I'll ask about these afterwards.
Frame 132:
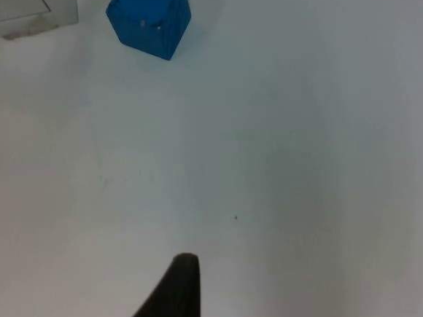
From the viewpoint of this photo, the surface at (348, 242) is 33.6 centimetres away.
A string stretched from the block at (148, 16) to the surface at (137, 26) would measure 1.4 centimetres.
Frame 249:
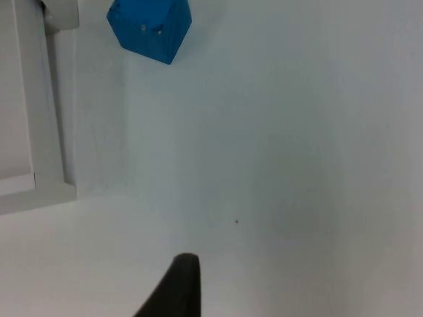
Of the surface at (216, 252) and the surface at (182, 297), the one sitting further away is the surface at (216, 252).
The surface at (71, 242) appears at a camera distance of 35.6 centimetres.
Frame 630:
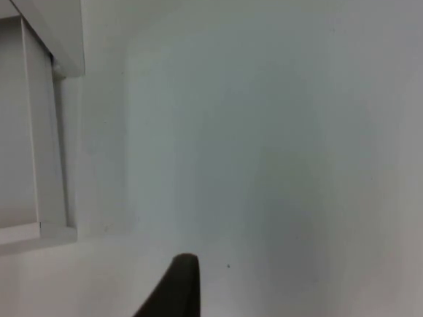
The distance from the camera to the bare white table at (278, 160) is 40.1 centimetres.
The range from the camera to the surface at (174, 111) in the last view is 42.6 centimetres.
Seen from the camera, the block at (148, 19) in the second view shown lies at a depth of 35.8 centimetres.
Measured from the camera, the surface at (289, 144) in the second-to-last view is 36.7 centimetres away.
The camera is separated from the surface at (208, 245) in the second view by 34.6 centimetres.
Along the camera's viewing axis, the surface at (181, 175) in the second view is 36.6 centimetres out.
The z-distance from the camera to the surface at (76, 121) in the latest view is 42.9 centimetres.
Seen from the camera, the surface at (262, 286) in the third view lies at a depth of 36.3 centimetres.
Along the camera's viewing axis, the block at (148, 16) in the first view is 35.7 centimetres out.
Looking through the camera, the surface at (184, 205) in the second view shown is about 35.8 centimetres away.
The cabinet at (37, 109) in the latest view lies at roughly 37.0 centimetres from the camera.
